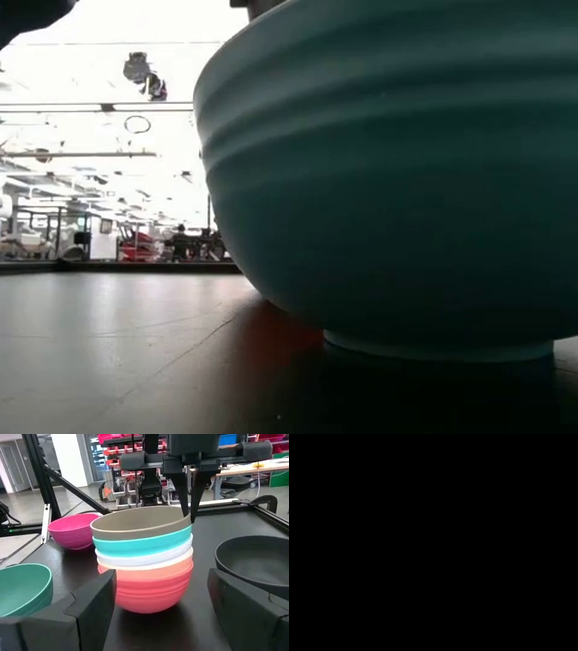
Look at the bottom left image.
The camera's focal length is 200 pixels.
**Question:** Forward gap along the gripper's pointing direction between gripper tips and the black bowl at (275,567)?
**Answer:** approximately 8.0 inches

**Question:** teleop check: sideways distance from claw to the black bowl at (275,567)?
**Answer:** right 8.6 inches

